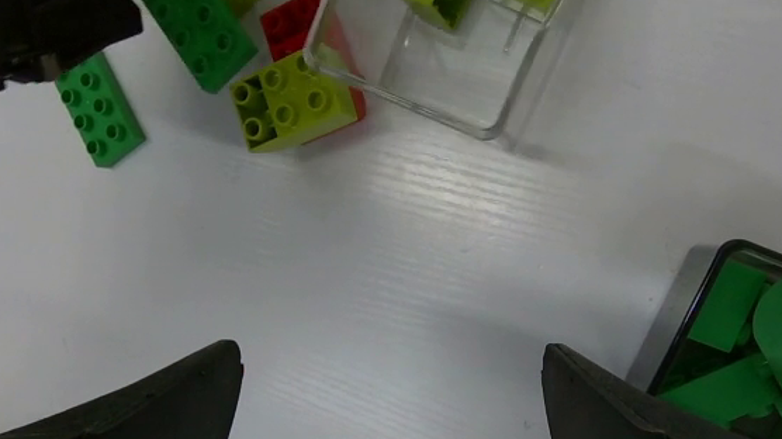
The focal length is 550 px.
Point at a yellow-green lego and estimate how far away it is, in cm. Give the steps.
Pixel: (290, 104)
Edge pixels: (276, 62), (308, 141)
Size in pixels = sqrt((308 - 276)^2 + (141 - 62)^2) = 85 px
True size ≈ 3.5 cm
Depth = focal length * true size / size in pixels = 550 * 3.5 / 85 = 22.6 cm
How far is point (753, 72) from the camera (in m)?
0.217
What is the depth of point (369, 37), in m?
0.260
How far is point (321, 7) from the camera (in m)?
0.246
